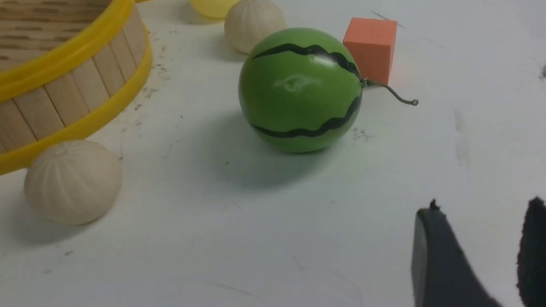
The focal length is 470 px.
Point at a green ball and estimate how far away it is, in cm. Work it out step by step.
Position in the image: (300, 90)
Endpoints: (260, 41), (340, 137)
Size in the image = sqrt((340 - 260)**2 + (137 - 41)**2) = 125 px
Physical size ~ 7.2 cm
Distance from the camera = focal length * physical size / size in the image = 470 * 7.2 / 125 = 27.1 cm
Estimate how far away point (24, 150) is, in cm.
30.2
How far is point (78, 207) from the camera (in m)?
0.256
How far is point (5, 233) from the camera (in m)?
0.270
